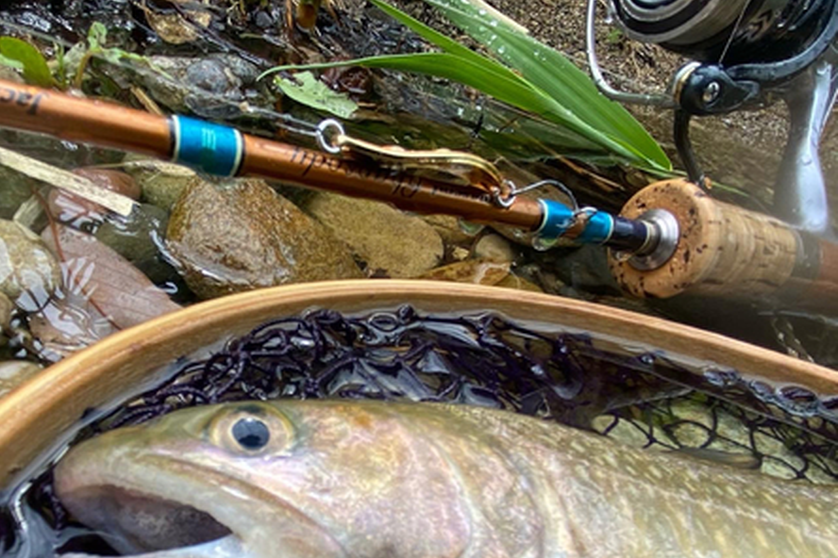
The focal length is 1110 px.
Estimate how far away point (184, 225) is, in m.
0.28
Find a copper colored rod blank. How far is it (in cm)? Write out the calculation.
Location: (380, 185)
Edge pixels: (248, 155), (542, 219)
Size in the image = sqrt((542 - 248)^2 + (219 - 155)^2) = 301 px
Real size: about 5.8 cm
Depth = focal length * real size / size in the image = 1110 * 5.8 / 301 = 21.4 cm
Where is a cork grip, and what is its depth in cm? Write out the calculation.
Location: (710, 247)
Edge pixels: (610, 253), (799, 257)
Size in the image = sqrt((799 - 610)^2 + (257 - 253)^2) = 189 px
Real size: about 4.5 cm
Depth = focal length * real size / size in the image = 1110 * 4.5 / 189 = 26.4 cm
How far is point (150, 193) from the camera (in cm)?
29.7
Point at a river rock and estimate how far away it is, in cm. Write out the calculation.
Location: (250, 240)
Edge pixels: (168, 225), (351, 259)
Size in the image = sqrt((351 - 168)^2 + (259 - 225)^2) = 186 px
Real size: about 4.7 cm
Depth = focal length * real size / size in the image = 1110 * 4.7 / 186 = 28.0 cm
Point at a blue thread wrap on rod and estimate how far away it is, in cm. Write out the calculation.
Location: (208, 146)
Edge pixels: (174, 131), (240, 161)
Size in the image = sqrt((240 - 174)^2 + (161 - 131)^2) = 72 px
Real size: about 1.3 cm
Depth = focal length * real size / size in the image = 1110 * 1.3 / 72 = 20.0 cm
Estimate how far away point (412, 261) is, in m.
0.32
